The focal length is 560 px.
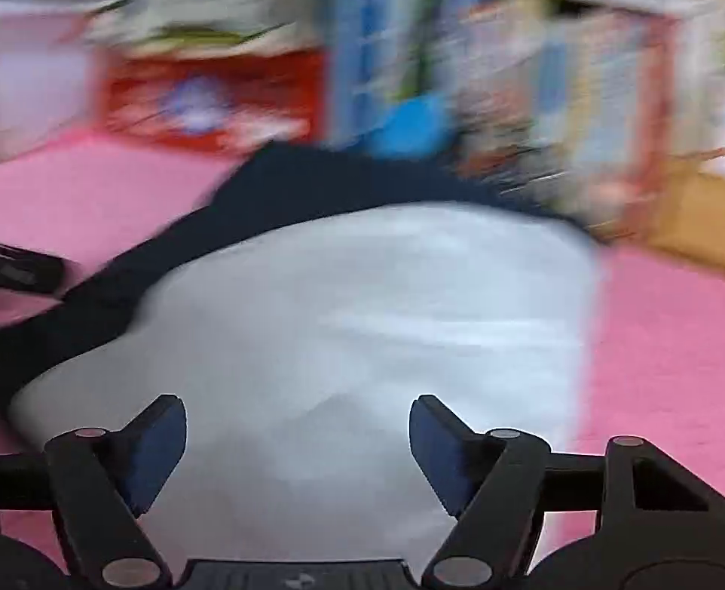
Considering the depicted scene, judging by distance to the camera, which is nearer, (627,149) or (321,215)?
(321,215)

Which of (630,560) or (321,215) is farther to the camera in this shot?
(321,215)

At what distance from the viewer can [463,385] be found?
21.4cm

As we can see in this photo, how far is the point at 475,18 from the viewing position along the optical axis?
526mm

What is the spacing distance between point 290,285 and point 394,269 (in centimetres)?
4.8

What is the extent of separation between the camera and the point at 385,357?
221 mm

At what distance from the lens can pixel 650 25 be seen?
1.488 feet

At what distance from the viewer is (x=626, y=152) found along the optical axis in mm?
517

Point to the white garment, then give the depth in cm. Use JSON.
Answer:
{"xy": [364, 312], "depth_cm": 23.7}

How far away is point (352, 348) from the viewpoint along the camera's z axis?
22.3 centimetres

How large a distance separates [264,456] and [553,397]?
0.117 metres

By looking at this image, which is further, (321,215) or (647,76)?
(647,76)

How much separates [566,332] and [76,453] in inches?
8.94

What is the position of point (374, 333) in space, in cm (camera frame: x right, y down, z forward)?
(0.5, 1.5, 22.9)

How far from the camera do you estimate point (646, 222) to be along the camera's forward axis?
0.503 metres

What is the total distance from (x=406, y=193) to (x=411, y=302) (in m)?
0.088

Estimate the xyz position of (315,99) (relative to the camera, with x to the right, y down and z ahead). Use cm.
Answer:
(-4.8, -21.2, 58.6)

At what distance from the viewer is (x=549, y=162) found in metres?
0.558
